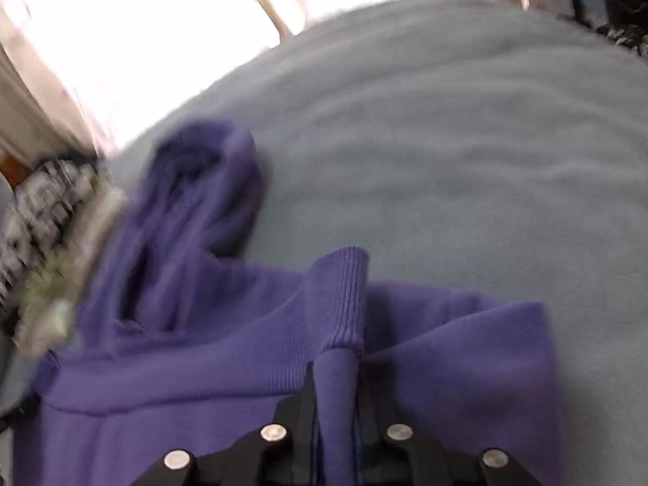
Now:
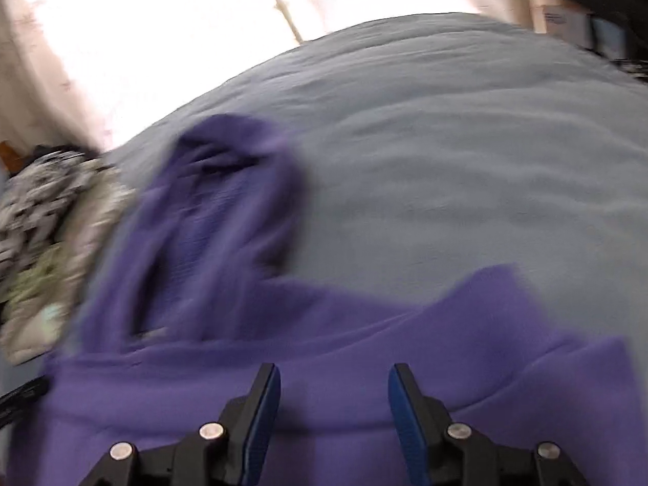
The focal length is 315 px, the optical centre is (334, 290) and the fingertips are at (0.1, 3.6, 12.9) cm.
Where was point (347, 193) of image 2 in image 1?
[297, 180]
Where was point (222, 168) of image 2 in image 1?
[195, 168]
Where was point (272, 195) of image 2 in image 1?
[227, 189]
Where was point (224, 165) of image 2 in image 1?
[196, 166]
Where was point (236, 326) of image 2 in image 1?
[189, 311]
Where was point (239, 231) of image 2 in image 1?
[201, 225]
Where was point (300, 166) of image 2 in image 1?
[259, 159]
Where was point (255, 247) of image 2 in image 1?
[212, 239]
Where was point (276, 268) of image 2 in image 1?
[230, 253]
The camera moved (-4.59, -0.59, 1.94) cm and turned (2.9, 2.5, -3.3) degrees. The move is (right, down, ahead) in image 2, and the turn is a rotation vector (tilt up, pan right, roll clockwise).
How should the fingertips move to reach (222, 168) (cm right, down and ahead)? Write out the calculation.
Match in image 1: (195, 168)
Lens distortion: too large to triangulate
Estimated depth ≈ 28.4 cm
Right of the camera ≈ -11.2 cm
Down from the camera ≈ -12.2 cm
From the fingertips = (right, down, depth) − fingertips = (-11.2, -12.2, 28.4) − (0.1, 3.6, 12.9) = (-11.3, -15.8, 15.5) cm
Would closing now pinch that exact spot? no
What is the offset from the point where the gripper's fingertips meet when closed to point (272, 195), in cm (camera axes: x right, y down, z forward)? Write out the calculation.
Match in image 1: (227, 189)
Lens distortion: too large to triangulate
Estimated depth ≈ 21.4 cm
Right of the camera ≈ -4.4 cm
Down from the camera ≈ -6.7 cm
From the fingertips = (right, down, depth) − fingertips = (-4.4, -6.7, 21.4) − (0.1, 3.6, 12.9) = (-4.5, -10.3, 8.5) cm
Would closing now pinch that exact spot? no
